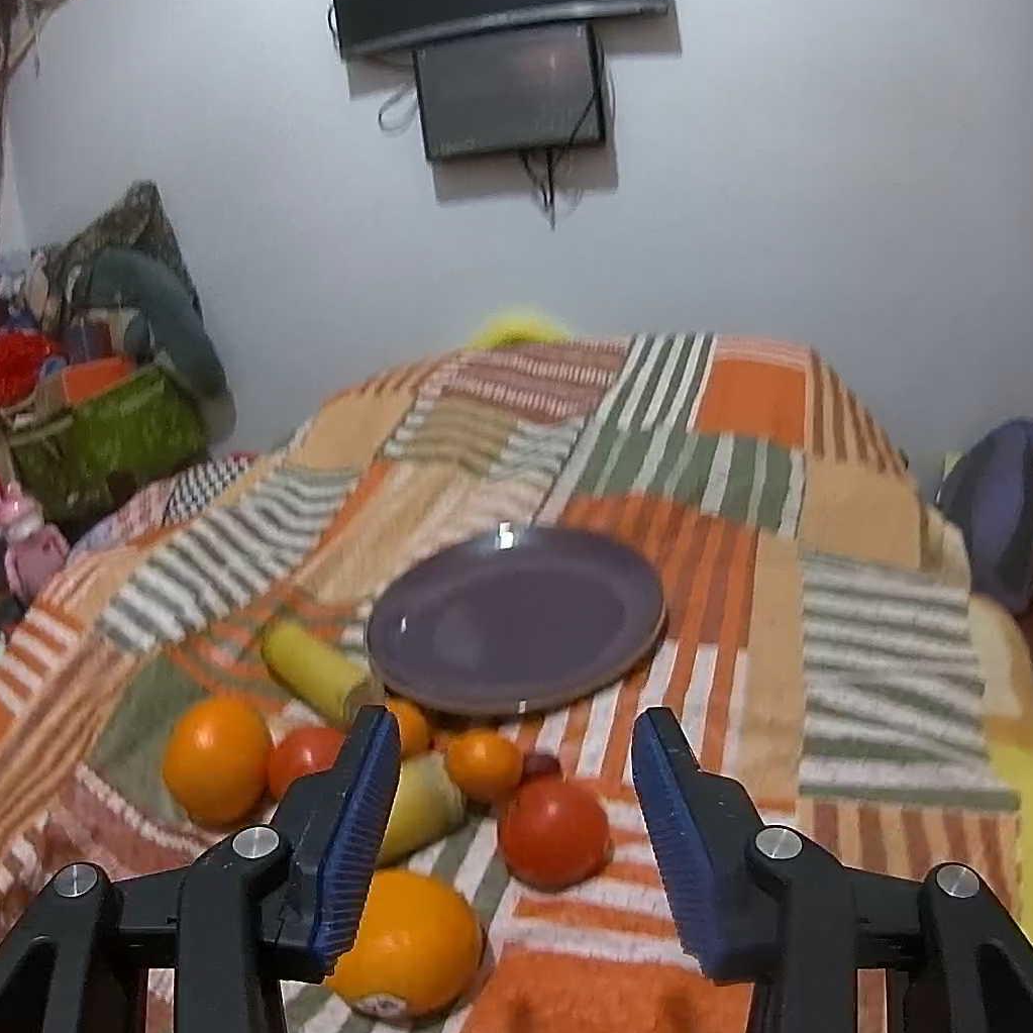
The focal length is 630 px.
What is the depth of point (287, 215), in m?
1.325
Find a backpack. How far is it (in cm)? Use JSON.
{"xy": [1000, 510], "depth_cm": 106.5}
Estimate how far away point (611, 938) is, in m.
0.217
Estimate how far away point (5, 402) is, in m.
1.264
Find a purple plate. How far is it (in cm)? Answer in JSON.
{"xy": [520, 626], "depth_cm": 40.5}
